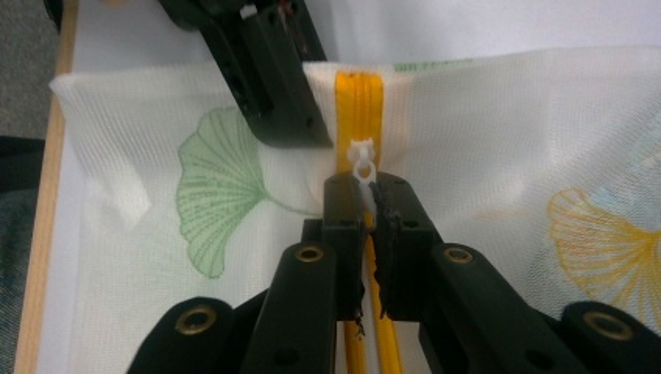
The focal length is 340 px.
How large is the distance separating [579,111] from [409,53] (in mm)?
71

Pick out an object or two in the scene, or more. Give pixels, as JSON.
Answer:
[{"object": "orange zipper tape", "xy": [359, 102]}]

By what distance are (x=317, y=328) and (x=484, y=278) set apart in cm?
3.2

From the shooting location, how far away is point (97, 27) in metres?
0.137

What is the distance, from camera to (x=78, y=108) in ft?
0.399

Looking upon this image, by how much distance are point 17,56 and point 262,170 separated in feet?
3.392

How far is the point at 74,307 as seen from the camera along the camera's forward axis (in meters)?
0.111

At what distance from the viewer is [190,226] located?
101 mm

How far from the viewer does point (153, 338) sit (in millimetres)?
52

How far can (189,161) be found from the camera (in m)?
0.108

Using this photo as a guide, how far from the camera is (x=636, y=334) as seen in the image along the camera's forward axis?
0.170ft

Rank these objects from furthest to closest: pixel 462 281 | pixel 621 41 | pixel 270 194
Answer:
pixel 621 41 → pixel 270 194 → pixel 462 281

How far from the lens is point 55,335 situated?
0.108 metres

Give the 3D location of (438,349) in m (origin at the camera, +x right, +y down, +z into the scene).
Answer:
(0.022, 0.032, 0.067)

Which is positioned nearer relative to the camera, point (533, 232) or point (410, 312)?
point (410, 312)

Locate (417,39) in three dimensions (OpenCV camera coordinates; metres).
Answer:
(0.038, -0.064, 0.147)

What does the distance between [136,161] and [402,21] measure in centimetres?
12.2

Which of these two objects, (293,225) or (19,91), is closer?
(293,225)
